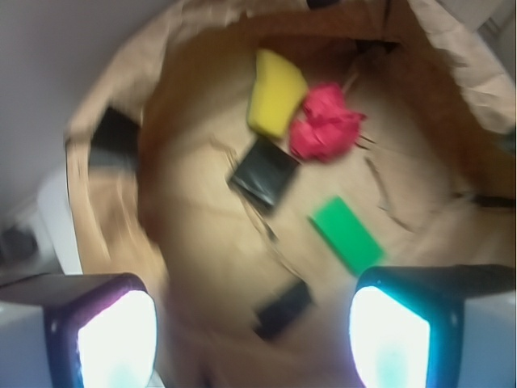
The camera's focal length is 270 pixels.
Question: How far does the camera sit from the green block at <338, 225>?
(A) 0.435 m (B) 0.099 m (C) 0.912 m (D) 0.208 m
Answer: (D)

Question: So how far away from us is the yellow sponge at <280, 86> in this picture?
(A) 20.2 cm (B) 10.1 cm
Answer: (A)

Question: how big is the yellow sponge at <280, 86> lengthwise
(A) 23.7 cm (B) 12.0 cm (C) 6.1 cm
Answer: (C)

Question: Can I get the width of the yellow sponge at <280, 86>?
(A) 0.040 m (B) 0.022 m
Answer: (A)

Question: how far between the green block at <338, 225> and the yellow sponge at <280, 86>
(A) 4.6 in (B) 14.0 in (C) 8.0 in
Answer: (A)

